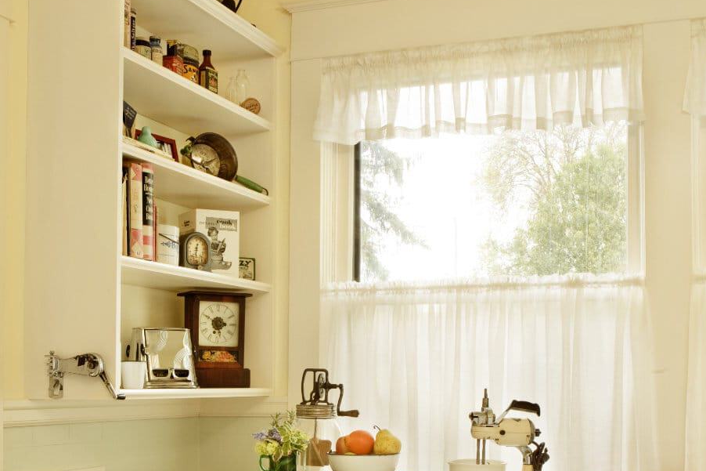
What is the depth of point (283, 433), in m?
2.898
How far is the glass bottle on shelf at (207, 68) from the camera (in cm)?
336.3
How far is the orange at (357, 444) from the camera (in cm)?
286.7
